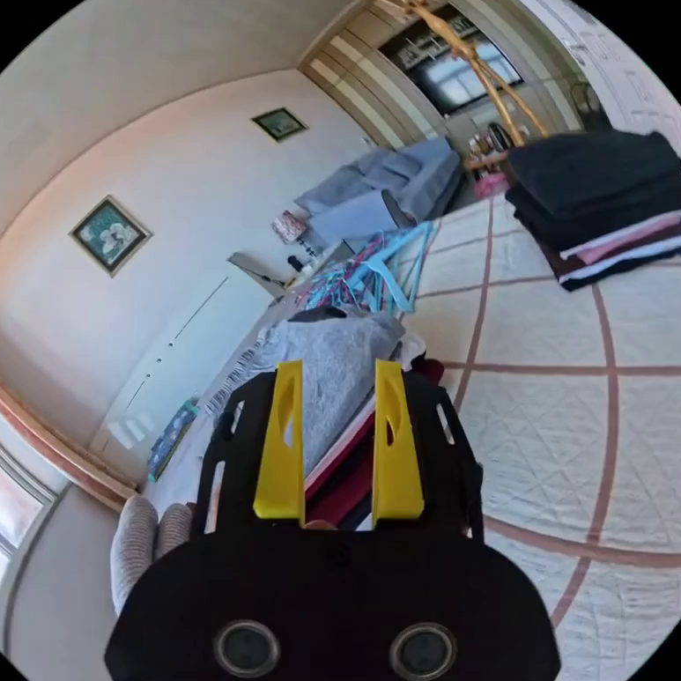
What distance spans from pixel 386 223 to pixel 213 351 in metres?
1.821

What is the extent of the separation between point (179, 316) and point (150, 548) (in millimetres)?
2065

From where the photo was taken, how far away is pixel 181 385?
6.106ft

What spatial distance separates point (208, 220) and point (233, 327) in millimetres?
1075

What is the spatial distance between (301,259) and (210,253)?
919mm

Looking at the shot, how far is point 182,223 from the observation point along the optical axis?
6.182 ft

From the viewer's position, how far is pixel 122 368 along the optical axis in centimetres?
158.7

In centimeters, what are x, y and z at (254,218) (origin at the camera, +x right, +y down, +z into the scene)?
(-85.2, -125.8, 226.7)

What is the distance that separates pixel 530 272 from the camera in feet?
1.397

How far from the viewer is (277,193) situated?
2.403m

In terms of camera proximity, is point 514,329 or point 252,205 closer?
point 514,329

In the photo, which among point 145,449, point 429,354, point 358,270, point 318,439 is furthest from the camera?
point 145,449

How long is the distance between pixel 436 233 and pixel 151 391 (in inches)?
91.27

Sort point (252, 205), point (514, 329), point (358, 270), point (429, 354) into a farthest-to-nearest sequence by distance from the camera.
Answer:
point (252, 205) → point (358, 270) → point (429, 354) → point (514, 329)

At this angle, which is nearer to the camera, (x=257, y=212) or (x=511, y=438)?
(x=511, y=438)

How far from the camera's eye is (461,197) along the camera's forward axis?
2.426m

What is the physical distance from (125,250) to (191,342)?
1068 millimetres

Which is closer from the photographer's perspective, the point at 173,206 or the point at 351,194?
the point at 173,206

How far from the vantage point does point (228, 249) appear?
2.126 m

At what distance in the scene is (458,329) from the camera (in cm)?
47.6

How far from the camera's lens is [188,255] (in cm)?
192.3

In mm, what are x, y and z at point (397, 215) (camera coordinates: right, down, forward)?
(459, -998, 1824)

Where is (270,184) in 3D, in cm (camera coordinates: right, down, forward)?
(-73.9, -172.1, 236.2)
